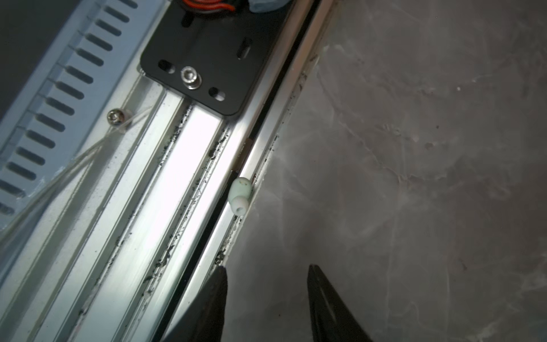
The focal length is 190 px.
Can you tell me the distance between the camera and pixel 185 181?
0.420 feet

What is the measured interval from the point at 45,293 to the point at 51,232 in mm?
33

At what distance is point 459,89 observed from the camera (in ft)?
0.506

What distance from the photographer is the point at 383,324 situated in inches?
5.27

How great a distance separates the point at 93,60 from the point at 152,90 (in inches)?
1.62

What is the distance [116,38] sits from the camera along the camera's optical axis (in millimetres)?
127

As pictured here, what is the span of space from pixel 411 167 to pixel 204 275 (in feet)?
0.543

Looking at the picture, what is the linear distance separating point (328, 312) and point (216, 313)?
1.74 inches

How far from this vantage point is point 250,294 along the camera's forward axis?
0.411 feet

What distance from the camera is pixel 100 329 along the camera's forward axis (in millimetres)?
116

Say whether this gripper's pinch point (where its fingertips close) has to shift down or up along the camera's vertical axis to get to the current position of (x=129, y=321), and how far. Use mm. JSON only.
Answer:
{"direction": "down", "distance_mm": 41}

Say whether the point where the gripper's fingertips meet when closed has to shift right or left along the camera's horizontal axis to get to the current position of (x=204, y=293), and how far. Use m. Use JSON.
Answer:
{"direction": "left", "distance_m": 0.023}

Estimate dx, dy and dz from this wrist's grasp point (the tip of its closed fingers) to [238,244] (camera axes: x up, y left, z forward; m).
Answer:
(0.002, 0.018, 0.033)

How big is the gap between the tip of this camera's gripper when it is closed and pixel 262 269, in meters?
0.036

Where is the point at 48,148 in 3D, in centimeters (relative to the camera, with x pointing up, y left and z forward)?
(1.0, 13.5, 11.8)

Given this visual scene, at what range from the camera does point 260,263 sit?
5.02 inches

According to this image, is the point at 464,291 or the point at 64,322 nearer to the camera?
the point at 64,322

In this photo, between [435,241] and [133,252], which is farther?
[435,241]

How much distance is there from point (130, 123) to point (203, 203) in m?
0.068

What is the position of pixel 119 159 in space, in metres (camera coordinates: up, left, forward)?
(0.003, 0.095, 0.123)

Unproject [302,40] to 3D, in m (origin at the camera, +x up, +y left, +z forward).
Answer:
(0.087, -0.027, 0.143)

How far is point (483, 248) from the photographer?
0.147 metres

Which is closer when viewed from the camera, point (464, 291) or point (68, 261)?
point (68, 261)

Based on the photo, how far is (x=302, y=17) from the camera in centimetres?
14.4

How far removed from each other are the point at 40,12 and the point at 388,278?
288mm
